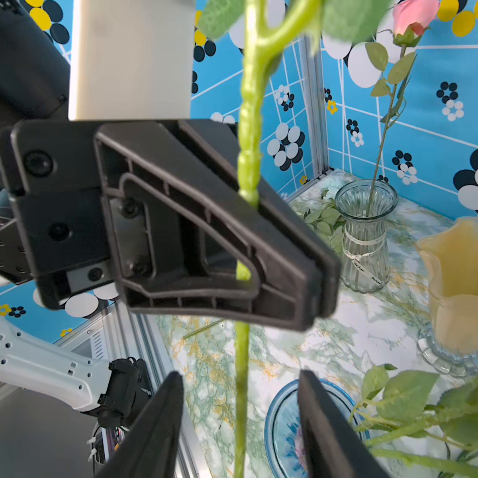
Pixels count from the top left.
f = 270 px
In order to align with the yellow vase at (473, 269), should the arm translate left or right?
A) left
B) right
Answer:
B)
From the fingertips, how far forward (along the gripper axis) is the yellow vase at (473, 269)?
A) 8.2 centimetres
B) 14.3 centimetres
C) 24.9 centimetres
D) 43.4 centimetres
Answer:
C)
